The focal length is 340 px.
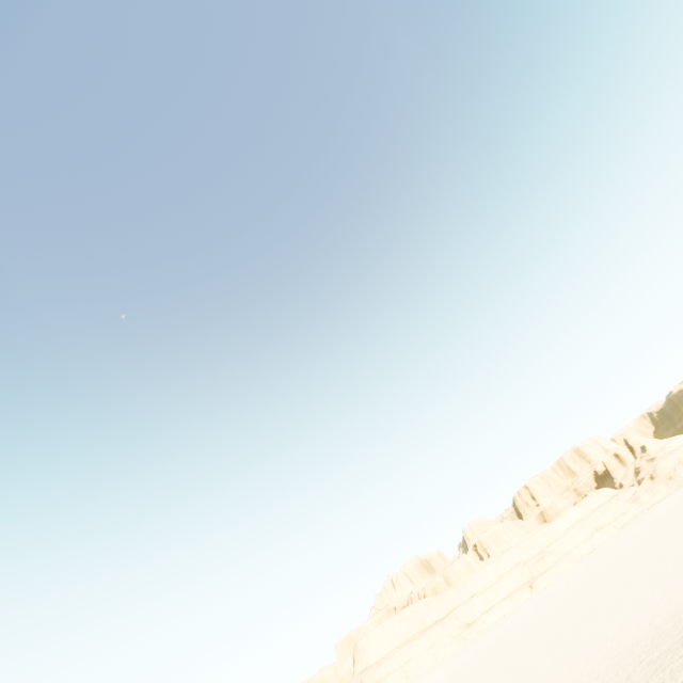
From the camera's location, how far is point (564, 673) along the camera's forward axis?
719 inches

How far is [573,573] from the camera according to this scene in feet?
186

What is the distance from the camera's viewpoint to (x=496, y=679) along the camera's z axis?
87.4 ft

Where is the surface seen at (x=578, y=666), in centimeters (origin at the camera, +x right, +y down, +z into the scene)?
(1240, 1696, 1783)

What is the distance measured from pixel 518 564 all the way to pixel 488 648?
113 ft

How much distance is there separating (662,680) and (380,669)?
64662 millimetres

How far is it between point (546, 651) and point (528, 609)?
35920mm

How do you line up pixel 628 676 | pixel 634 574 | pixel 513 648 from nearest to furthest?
pixel 628 676 < pixel 634 574 < pixel 513 648

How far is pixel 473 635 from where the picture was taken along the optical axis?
61.1m

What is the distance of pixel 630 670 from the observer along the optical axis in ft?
45.2

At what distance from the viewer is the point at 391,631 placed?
2611 inches

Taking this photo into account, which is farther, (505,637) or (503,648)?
(505,637)

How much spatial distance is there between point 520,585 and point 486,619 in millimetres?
9698

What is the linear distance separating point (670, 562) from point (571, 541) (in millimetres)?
60516

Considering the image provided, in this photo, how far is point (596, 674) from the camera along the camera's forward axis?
50.9 feet

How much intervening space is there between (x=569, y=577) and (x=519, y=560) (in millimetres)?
19729

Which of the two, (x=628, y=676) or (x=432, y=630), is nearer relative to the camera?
(x=628, y=676)

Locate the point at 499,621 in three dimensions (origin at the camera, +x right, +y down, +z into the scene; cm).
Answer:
(2702, 4776, 5822)

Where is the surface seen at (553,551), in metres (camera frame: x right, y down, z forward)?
(43.93, 43.48, 70.81)

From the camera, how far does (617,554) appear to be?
45344 millimetres

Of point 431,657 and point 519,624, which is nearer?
point 519,624

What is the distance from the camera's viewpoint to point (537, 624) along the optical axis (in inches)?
1439

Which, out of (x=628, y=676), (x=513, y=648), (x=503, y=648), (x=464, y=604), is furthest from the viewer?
(x=464, y=604)
